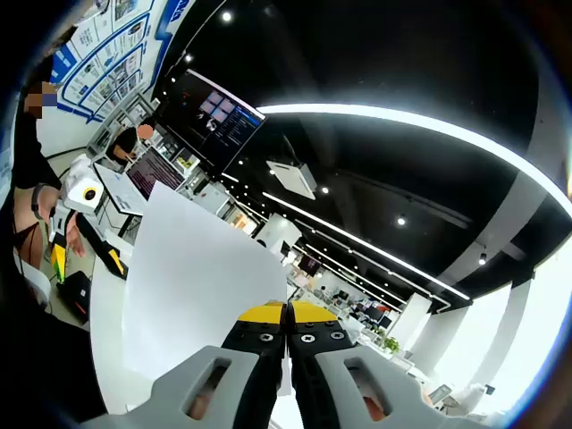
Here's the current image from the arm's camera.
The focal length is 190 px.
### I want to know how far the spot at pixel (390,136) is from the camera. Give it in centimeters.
196.9 cm.

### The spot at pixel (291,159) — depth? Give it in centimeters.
350.8 cm.

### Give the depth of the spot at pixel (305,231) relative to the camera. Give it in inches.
208.6 in.

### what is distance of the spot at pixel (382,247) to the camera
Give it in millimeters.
4129 mm.

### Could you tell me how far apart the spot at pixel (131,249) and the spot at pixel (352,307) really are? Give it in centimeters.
530.2 cm.

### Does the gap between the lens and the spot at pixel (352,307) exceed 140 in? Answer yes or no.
Yes.

